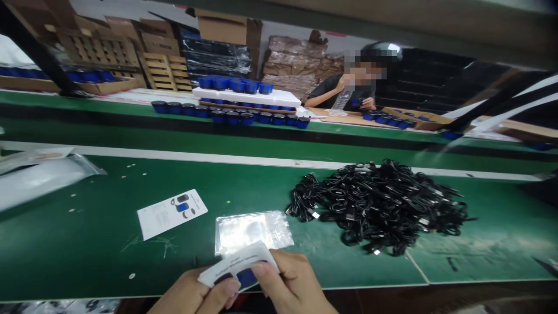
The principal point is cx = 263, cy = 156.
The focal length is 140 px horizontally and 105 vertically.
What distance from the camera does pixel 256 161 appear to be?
0.403 m

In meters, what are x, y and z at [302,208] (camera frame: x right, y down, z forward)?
(0.084, 0.148, 0.295)

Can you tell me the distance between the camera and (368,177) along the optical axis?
1.173 ft

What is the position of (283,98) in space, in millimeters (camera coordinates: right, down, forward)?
(103, -393, 690)

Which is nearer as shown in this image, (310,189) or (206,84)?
(310,189)

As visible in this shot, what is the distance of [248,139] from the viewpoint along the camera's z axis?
754mm

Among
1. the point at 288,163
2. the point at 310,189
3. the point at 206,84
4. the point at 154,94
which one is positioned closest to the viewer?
the point at 310,189

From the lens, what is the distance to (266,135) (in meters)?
0.780

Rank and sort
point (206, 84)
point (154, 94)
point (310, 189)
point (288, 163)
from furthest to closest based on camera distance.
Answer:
point (154, 94) > point (206, 84) > point (288, 163) > point (310, 189)

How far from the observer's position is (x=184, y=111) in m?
0.637

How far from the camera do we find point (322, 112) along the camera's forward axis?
0.895 meters

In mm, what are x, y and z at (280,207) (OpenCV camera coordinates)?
(36, 147, 299)

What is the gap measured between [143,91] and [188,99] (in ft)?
1.048

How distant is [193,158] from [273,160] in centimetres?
22.4

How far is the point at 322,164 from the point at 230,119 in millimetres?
460

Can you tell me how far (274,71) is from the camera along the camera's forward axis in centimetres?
254.5

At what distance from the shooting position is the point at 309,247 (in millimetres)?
246

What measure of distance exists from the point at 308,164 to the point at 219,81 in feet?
2.107

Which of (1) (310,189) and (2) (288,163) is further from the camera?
(2) (288,163)

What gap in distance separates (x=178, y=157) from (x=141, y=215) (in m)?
0.173

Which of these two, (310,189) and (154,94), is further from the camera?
(154,94)

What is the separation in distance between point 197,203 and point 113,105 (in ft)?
2.497

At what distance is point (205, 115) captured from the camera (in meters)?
0.647
